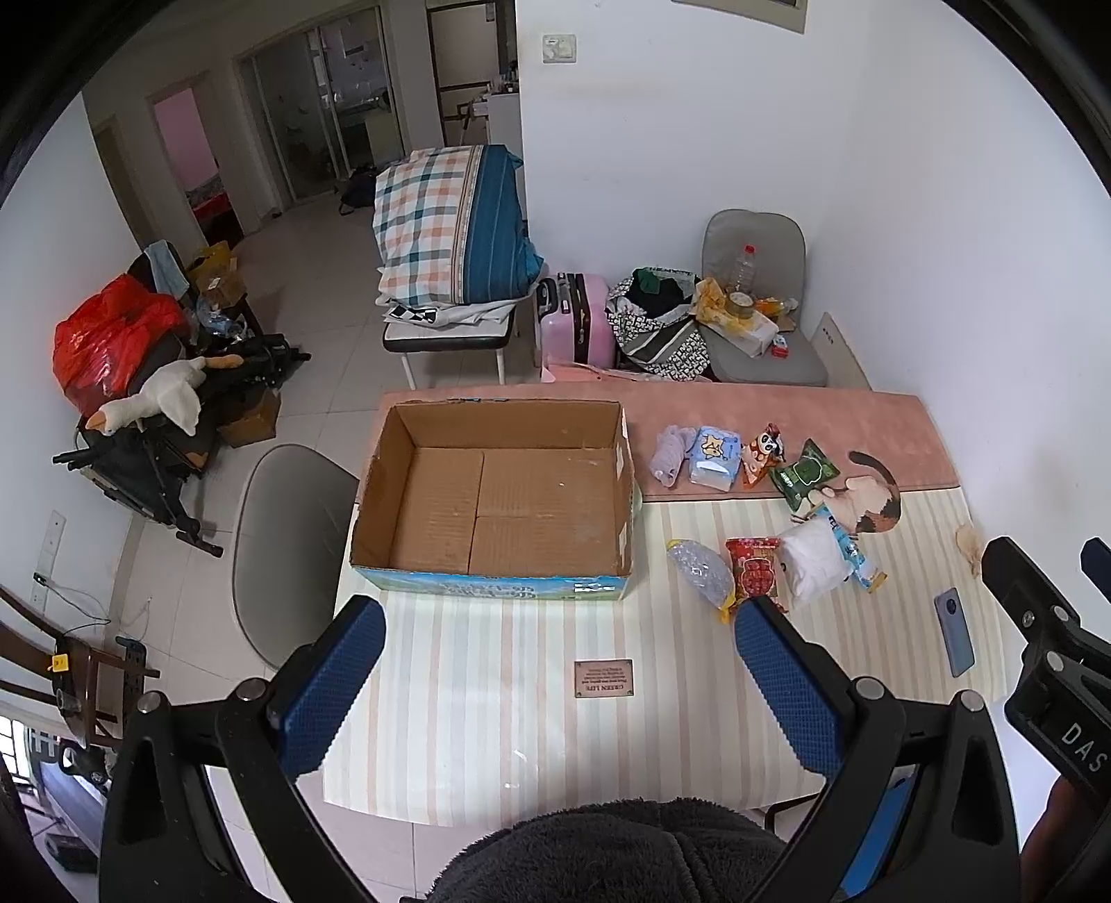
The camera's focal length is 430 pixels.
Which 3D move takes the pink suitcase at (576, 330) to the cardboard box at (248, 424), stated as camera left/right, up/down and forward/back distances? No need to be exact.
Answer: Left by 1.46 m, down by 0.20 m, forward by 0.33 m.
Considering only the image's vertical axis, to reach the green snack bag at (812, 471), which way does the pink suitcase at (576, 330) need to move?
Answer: Down.
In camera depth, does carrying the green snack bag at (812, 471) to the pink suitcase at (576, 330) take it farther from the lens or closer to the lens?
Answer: Farther.
